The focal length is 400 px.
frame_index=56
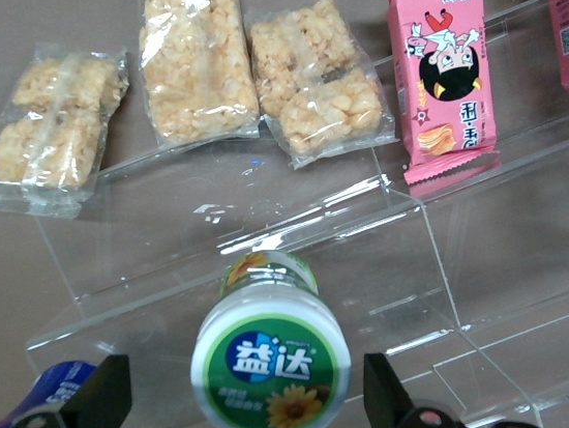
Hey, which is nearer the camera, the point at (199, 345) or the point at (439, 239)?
The point at (199, 345)
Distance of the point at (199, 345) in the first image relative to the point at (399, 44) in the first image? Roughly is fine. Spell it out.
One hundred ninety-four millimetres
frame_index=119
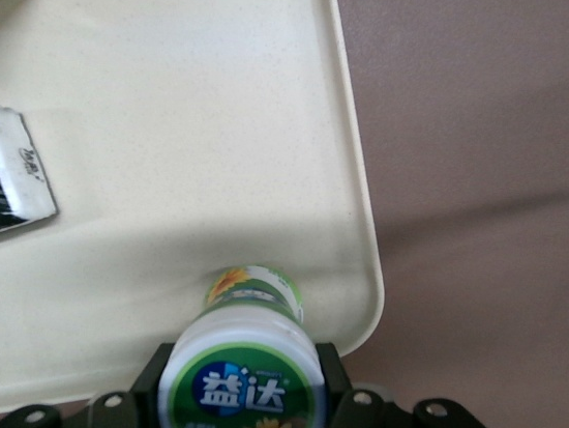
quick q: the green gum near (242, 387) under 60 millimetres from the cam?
Nope
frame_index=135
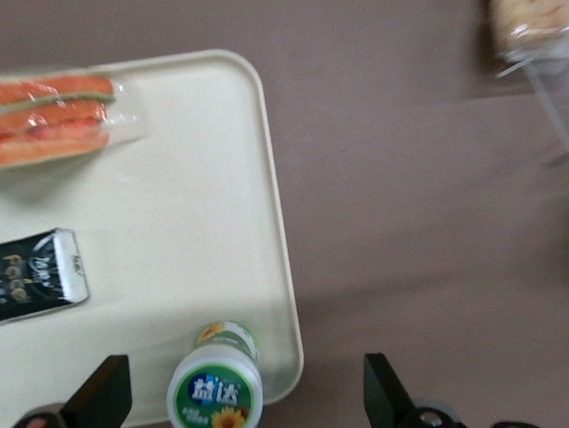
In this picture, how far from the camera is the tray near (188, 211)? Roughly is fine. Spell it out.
Three hundred four millimetres
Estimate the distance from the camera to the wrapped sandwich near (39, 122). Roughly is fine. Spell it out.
Two hundred thirty-six millimetres
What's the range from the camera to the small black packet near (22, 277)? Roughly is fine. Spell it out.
Two hundred sixty-seven millimetres
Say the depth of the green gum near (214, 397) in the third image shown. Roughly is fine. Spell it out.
One hundred eighty-one millimetres
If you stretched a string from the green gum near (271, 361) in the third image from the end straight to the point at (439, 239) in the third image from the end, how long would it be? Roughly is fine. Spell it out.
Two hundred fourteen millimetres
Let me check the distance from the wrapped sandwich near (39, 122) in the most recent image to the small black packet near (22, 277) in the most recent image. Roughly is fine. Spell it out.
One hundred eight millimetres
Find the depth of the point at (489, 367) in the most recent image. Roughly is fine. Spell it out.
Three hundred seventeen millimetres
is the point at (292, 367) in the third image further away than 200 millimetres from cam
Yep
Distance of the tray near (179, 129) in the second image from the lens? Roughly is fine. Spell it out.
One hundred ninety-four millimetres
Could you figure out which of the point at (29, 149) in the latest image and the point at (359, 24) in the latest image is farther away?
The point at (359, 24) in the latest image
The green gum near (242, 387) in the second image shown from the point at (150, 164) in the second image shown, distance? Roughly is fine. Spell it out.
One hundred twenty-two millimetres
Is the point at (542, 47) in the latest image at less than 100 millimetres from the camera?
Nope
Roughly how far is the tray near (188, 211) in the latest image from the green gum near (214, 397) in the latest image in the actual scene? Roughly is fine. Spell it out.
One hundred fifty-five millimetres
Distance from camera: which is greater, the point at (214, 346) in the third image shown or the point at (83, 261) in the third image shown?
The point at (83, 261) in the third image shown
